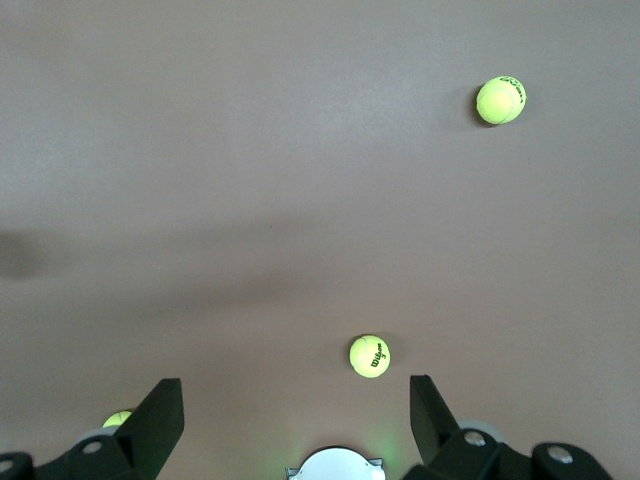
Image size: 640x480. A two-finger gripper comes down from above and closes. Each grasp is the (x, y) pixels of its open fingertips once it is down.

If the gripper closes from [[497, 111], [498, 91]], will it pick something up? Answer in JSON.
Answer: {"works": false, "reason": "too_narrow"}

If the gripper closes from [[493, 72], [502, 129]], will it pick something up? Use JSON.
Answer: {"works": true}

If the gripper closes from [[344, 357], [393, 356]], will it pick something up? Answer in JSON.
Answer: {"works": true}

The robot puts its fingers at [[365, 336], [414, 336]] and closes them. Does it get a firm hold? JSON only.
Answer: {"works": false, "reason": "slips"}

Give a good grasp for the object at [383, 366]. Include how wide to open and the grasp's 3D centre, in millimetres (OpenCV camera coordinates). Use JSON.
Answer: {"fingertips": [[344, 359], [393, 347]], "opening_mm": 86, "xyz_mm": [80, 192, 662]}

